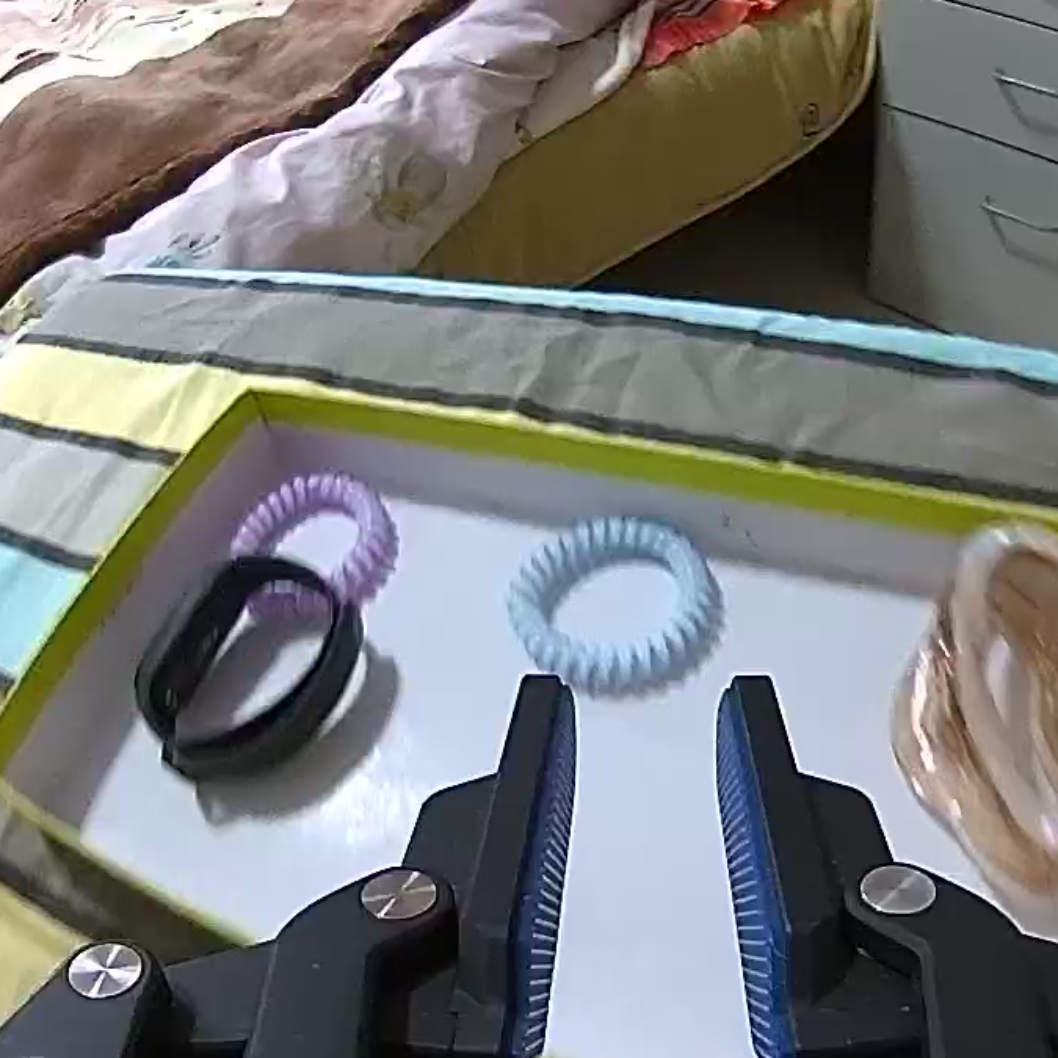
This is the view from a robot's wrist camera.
the blue coil camera depth (cm):
24.1
width of the blue coil in scene (cm):
5.3
camera range to the black wristband (cm):
24.3
